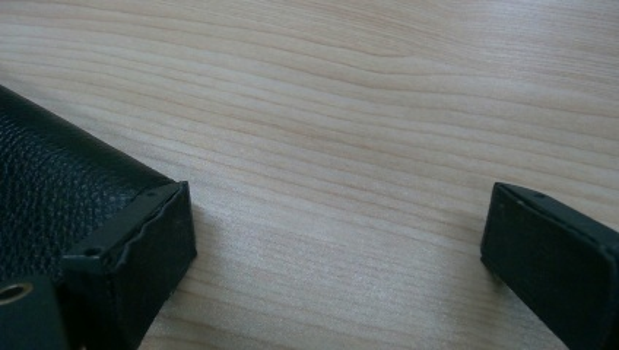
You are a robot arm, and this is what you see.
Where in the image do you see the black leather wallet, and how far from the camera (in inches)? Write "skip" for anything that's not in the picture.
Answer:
column 51, row 197, 3.0 inches
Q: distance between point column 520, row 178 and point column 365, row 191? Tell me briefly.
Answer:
About 2.1 inches, straight-line.
